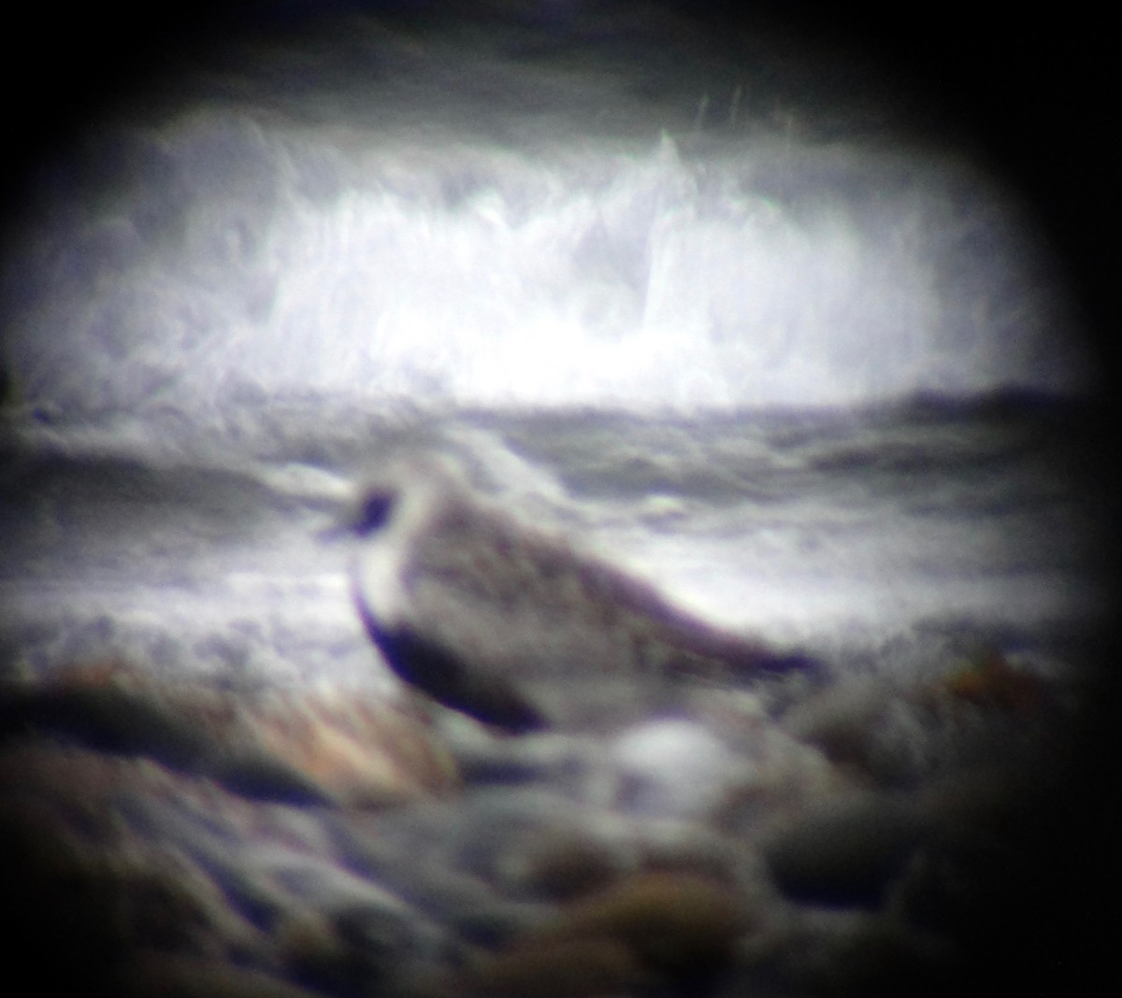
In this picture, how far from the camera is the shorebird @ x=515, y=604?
I'd estimate 18.9 inches.
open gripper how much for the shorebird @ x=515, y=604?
About 4.3 inches, judging by the image.
